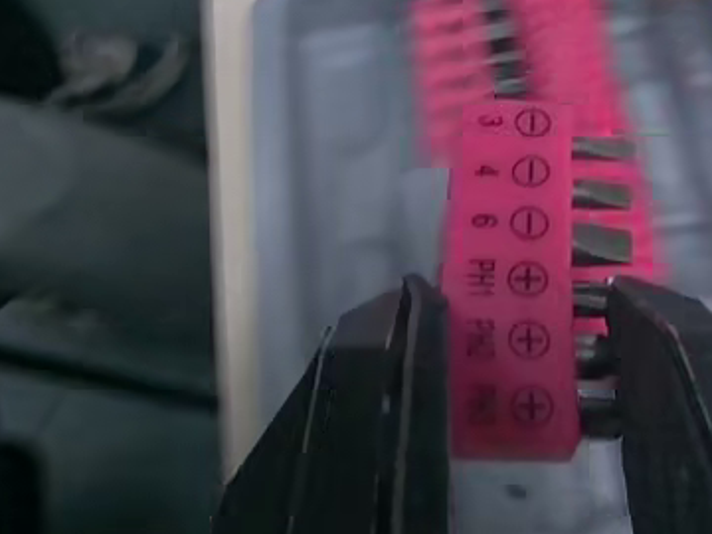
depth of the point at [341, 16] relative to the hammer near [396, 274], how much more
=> I can't spot any hammer.
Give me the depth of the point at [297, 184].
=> 7.2 inches
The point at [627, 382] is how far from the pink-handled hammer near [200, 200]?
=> This image doesn't seem to have a pink-handled hammer in it.
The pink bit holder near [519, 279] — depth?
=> 3.8 inches
